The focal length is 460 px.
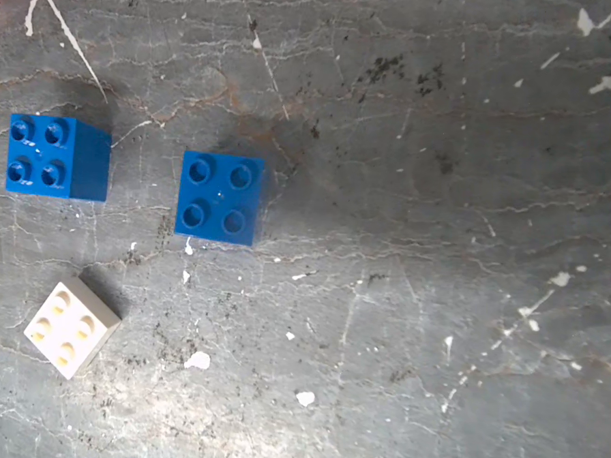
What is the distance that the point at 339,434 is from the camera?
8.47 inches

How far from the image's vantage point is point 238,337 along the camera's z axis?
21.4cm

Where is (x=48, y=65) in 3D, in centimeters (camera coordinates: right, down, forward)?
(-12.9, -7.7, 20.9)

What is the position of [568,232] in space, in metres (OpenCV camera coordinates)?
(0.100, 0.002, 0.217)

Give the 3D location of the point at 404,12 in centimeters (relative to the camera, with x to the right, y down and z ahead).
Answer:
(3.8, -8.5, 21.4)

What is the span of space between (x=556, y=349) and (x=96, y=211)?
208 mm

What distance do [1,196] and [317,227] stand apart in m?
0.16

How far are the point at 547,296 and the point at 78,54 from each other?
0.762ft

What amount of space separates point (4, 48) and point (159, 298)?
14.4 centimetres

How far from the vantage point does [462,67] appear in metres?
0.21

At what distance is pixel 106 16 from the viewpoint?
0.21 m

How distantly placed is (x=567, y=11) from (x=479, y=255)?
3.74 inches

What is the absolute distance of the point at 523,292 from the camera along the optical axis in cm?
21.7

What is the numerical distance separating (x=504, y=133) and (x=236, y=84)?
4.46 inches

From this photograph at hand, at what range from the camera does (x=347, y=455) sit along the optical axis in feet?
0.71

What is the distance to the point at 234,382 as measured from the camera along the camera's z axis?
0.21m

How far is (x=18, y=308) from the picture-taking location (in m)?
0.21

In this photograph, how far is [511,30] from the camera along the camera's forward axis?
8.46 inches
